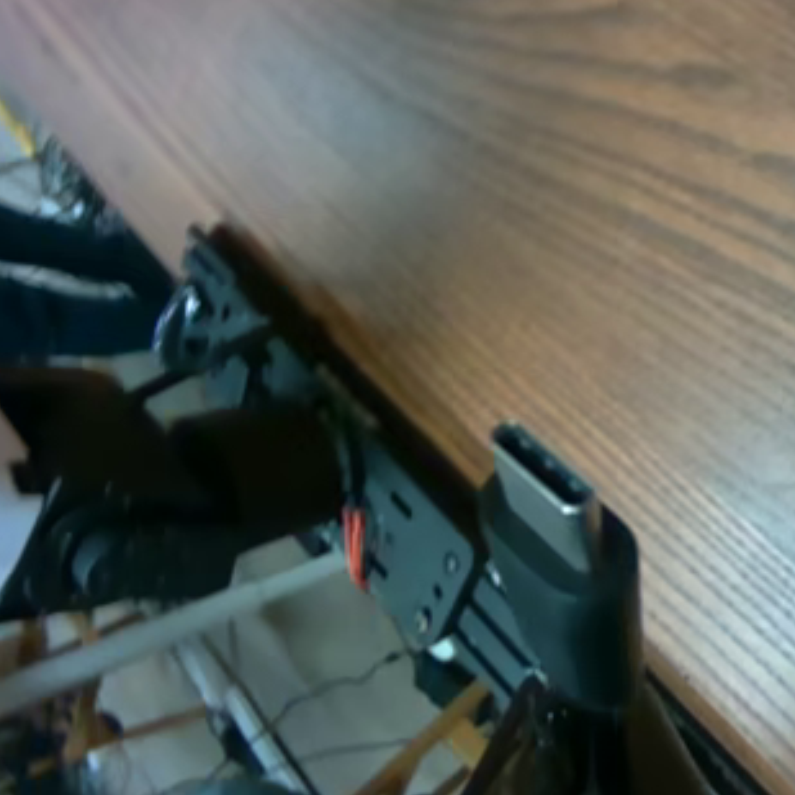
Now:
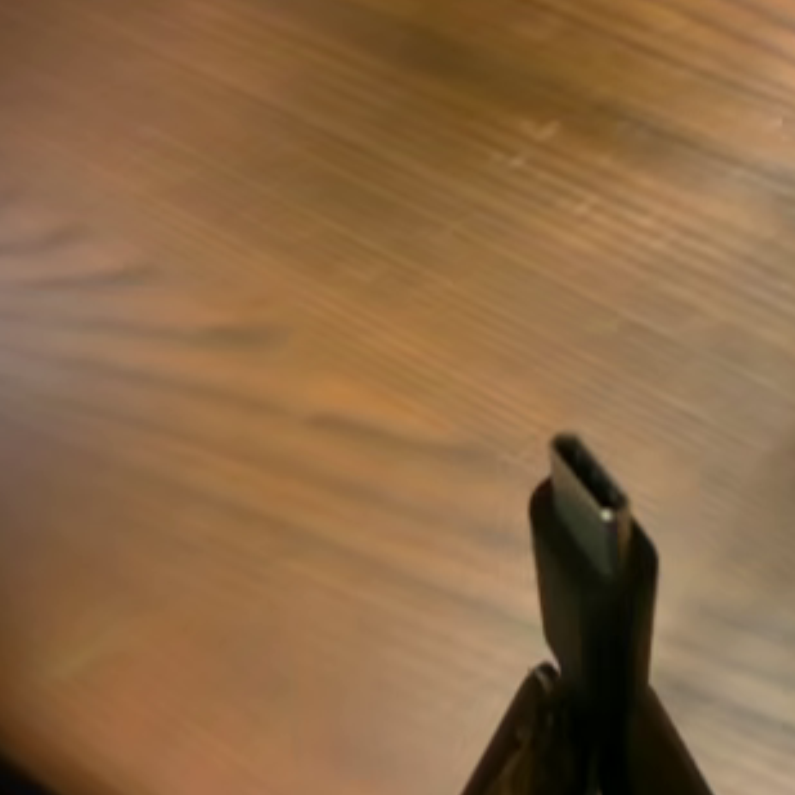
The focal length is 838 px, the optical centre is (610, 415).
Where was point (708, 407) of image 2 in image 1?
out of view
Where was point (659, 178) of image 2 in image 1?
out of view
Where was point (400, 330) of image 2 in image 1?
out of view
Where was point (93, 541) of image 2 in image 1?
[531, 253]
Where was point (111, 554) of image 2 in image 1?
[545, 265]
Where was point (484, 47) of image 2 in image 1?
out of view
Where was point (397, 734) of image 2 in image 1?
[777, 450]
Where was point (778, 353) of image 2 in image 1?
out of view
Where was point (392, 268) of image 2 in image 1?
out of view
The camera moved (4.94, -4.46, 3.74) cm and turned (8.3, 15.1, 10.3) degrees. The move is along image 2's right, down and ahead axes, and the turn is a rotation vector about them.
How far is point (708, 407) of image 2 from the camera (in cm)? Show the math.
In image 1: out of view, so can't triangulate
Estimated depth ~ 19.3 cm
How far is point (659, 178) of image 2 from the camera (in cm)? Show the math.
In image 1: out of view, so can't triangulate
Estimated depth ~ 18.8 cm
